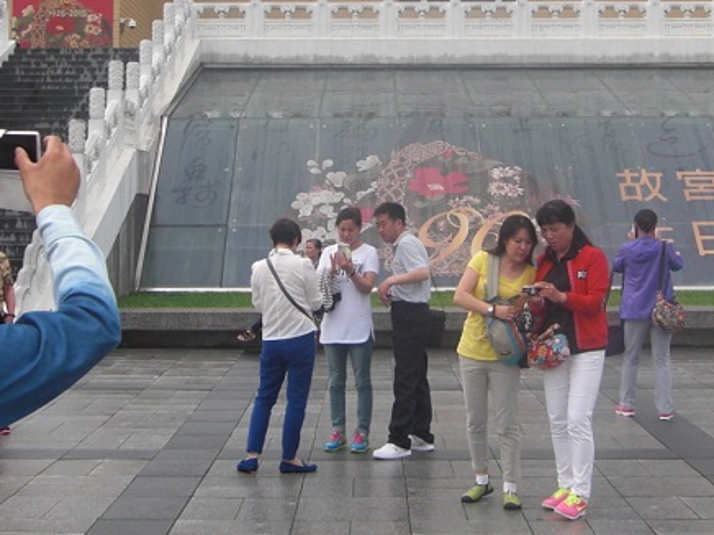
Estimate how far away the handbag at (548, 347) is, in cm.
755.0
